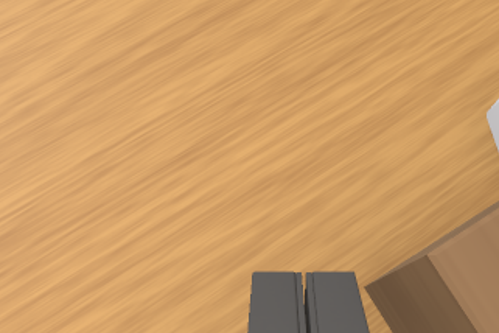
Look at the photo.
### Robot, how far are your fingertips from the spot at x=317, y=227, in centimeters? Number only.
2.7

